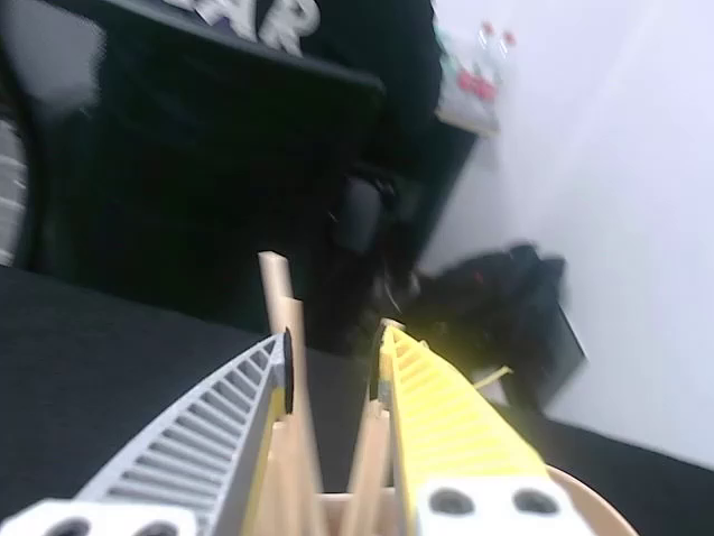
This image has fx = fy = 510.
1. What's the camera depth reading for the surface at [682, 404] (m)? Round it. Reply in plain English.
Looks like 1.01 m.
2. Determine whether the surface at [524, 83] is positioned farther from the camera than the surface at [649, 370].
yep
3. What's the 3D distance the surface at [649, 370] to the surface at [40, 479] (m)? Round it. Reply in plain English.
My estimate is 1.16 m.
